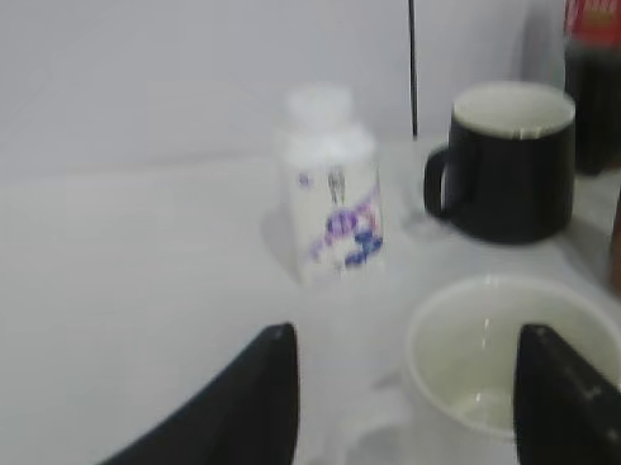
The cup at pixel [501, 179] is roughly 98 millimetres across.
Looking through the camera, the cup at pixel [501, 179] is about 401 millimetres away.
